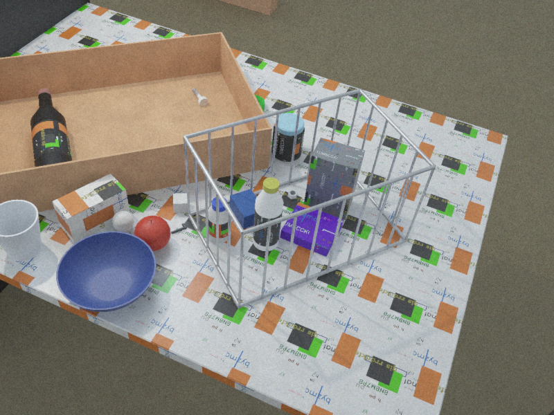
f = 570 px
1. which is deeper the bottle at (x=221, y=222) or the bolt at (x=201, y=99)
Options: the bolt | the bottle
the bolt
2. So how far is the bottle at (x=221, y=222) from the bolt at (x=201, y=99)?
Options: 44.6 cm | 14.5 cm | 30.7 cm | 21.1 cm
44.6 cm
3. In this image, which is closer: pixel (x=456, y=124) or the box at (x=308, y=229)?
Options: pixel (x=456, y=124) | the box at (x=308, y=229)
the box at (x=308, y=229)
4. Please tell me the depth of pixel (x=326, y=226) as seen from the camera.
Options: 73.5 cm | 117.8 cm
117.8 cm
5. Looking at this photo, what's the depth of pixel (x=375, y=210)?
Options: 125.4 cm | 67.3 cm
125.4 cm
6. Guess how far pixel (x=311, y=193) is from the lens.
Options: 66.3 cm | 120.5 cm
120.5 cm
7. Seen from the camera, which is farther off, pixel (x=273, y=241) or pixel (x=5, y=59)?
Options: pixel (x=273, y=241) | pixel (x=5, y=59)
pixel (x=5, y=59)
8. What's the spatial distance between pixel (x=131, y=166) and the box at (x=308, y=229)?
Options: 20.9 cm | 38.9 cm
38.9 cm
